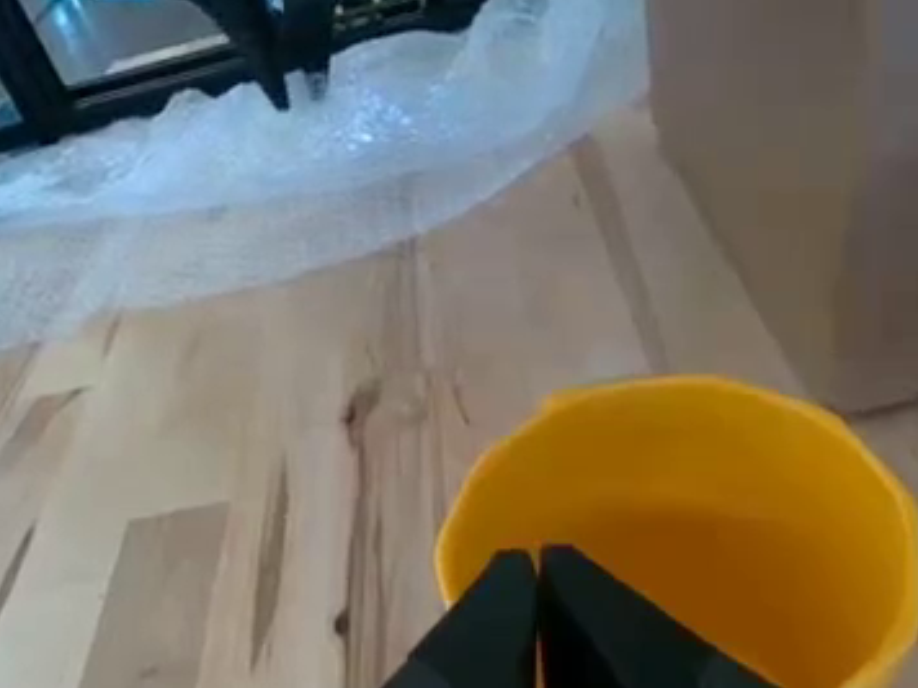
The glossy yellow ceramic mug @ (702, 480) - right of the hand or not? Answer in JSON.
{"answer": true}

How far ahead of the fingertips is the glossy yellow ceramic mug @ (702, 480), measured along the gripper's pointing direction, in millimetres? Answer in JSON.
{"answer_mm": 73}

